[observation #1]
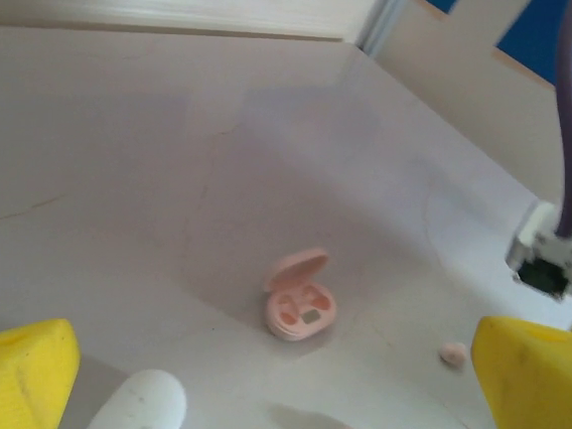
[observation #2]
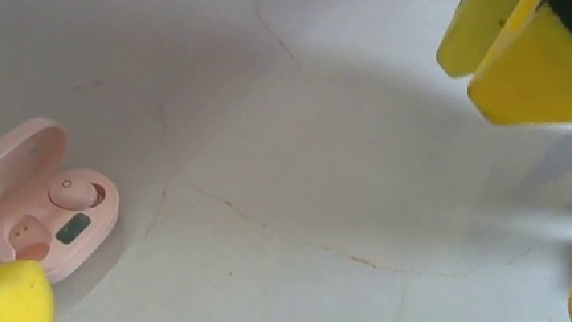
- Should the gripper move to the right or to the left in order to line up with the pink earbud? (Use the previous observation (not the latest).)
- right
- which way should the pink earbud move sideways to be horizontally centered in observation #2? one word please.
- right
